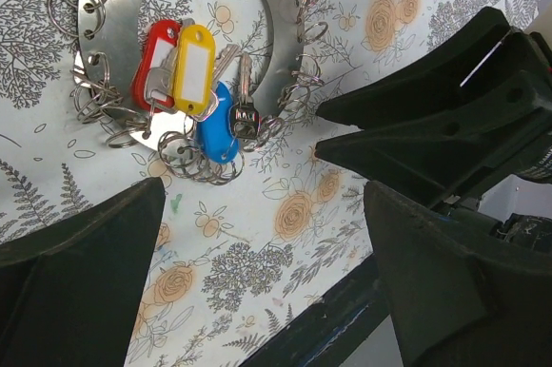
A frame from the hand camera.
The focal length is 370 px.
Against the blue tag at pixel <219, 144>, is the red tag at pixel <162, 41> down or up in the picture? Up
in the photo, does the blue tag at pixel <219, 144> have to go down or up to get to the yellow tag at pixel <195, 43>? Up
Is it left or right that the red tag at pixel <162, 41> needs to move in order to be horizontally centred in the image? Right
